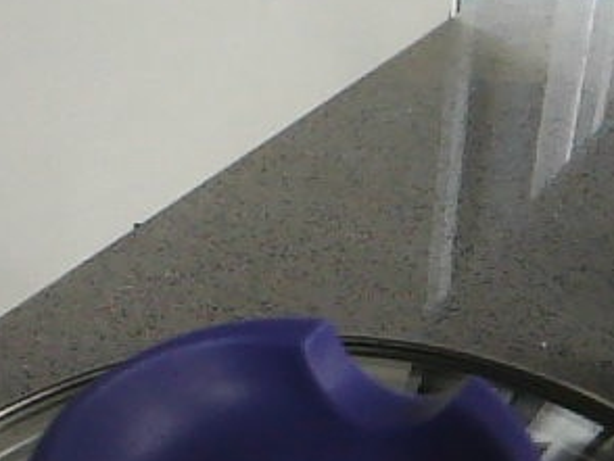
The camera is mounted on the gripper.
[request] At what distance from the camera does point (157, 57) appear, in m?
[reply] 0.51 meters
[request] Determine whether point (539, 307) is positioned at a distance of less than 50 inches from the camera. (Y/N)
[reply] Y
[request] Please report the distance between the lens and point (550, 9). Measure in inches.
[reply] 32 inches
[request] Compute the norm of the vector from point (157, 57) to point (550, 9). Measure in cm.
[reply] 41 centimeters
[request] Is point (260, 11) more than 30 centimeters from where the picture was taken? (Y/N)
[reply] Y
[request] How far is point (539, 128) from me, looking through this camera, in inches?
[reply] 25 inches
